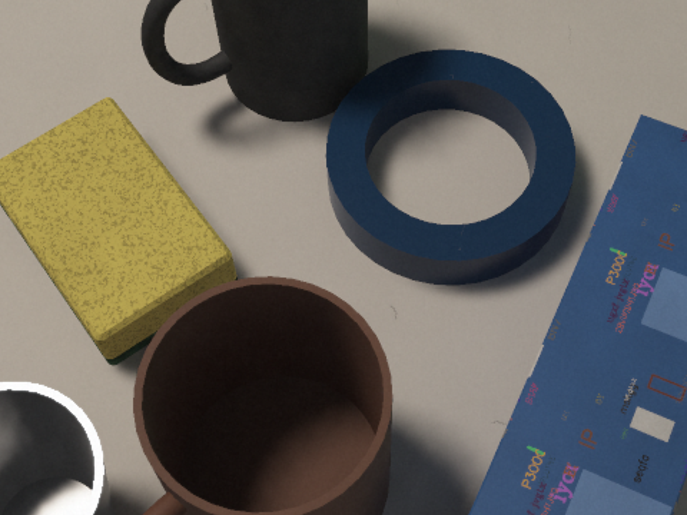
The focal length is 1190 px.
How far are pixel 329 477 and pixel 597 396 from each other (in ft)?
0.384

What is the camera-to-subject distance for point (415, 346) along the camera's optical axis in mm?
516

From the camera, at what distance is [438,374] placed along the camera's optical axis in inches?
20.07

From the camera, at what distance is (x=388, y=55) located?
58.6 cm

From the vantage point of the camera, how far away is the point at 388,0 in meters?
0.602

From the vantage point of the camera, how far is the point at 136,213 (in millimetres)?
514

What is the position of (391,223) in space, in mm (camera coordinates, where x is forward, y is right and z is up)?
(516, 21, 15)

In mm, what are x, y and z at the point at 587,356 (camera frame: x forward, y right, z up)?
(441, 90, -37)

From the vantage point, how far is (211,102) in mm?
576

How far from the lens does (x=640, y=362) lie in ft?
1.443

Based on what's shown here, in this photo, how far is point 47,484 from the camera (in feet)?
1.600
